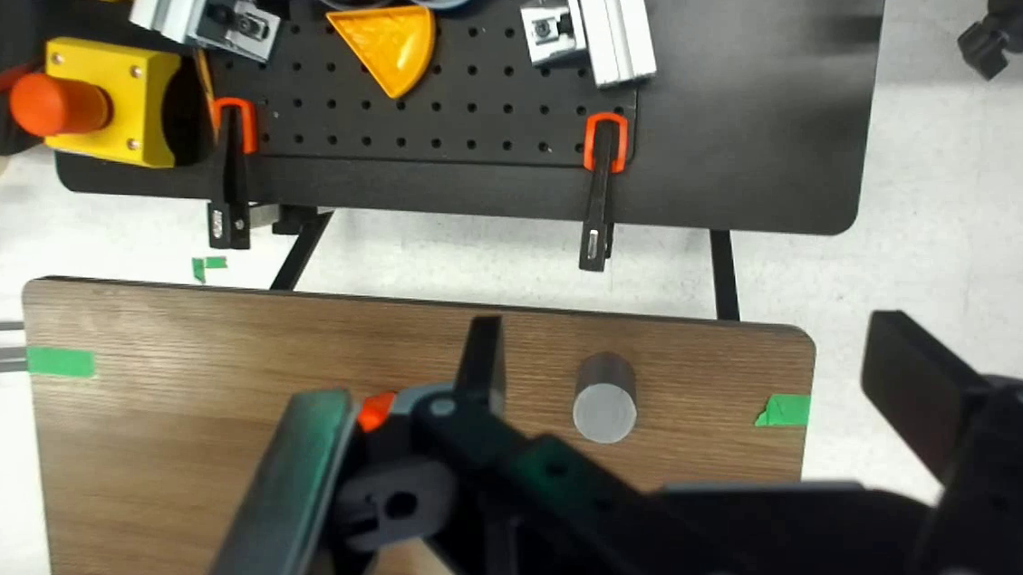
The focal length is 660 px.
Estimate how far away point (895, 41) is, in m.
1.079
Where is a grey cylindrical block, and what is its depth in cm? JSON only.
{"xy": [604, 411], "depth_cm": 44.3}
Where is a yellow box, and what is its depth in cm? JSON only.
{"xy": [137, 112], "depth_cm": 47.3}
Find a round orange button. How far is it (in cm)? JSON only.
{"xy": [56, 105], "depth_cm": 43.3}
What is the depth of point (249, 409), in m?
0.535
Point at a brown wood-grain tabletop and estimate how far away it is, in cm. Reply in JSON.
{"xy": [215, 340], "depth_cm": 52.8}
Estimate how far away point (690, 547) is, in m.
0.075
